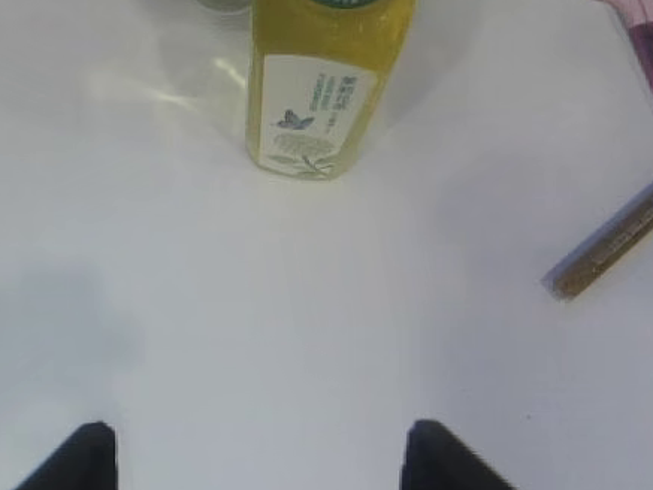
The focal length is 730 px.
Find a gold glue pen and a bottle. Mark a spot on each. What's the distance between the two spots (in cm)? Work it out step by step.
Gold glue pen: pixel (608, 247), depth ≈ 37.8 cm
Bottle: pixel (332, 8), depth ≈ 25.0 cm
Difference across the image ≈ 17.3 cm
Depth difference = 37.8 - 25.0 = 12.8 cm
Straight-line distance = √(difference across the image² + depth difference²) = √(17.3² + 12.8²) = 21.5 cm
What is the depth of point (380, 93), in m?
0.295
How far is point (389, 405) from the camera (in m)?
0.367
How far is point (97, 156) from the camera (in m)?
0.390
